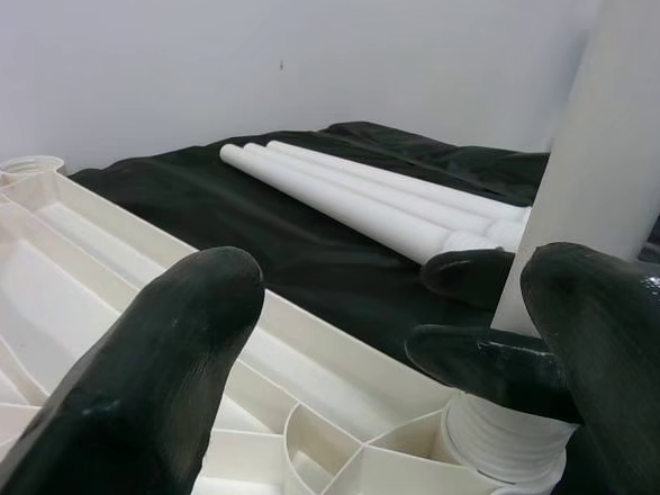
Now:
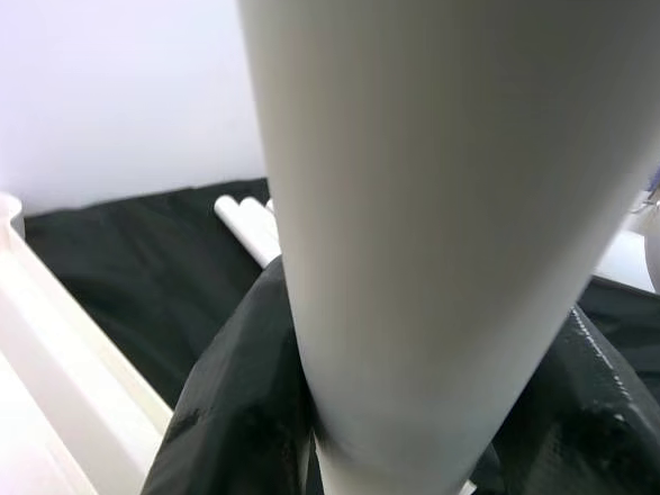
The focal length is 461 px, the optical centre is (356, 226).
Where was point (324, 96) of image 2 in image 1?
out of view
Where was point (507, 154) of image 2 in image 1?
out of view
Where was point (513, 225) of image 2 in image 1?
out of view
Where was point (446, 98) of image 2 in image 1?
out of view
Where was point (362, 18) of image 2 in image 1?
out of view
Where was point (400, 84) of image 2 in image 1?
out of view
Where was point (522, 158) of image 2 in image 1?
out of view
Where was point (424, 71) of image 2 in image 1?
out of view
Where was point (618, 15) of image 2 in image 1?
out of view
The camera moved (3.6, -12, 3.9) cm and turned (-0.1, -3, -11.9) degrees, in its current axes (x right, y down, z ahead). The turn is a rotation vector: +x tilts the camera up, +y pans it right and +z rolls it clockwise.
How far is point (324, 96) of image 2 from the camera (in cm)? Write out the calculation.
Match in image 1: out of view, so can't triangulate
Depth by eye ~ 4.6 cm
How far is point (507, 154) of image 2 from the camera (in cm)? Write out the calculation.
Match in image 1: out of view, so can't triangulate
Depth by eye ~ 4.5 cm
